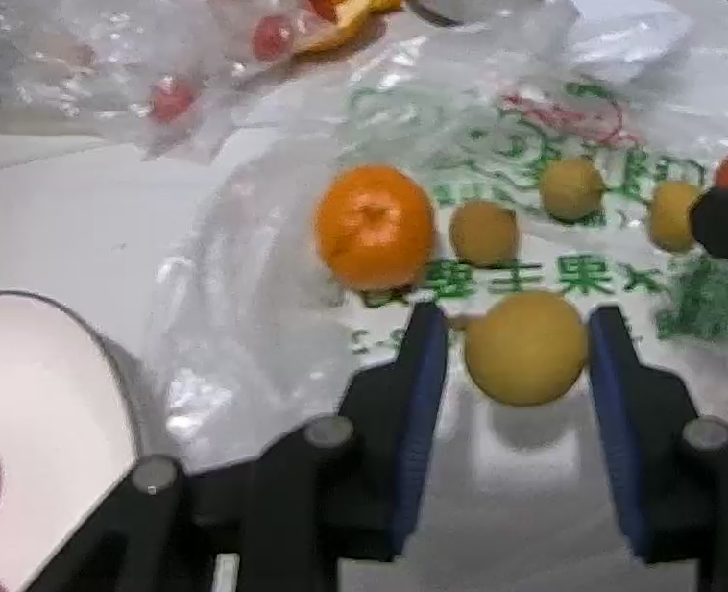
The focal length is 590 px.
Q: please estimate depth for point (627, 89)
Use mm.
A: 227mm
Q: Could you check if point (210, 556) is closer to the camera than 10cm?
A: Yep
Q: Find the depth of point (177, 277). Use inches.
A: 8.2in
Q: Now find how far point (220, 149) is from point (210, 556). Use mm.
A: 258mm
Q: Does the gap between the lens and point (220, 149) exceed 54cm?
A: Nope
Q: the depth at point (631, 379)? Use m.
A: 0.091m
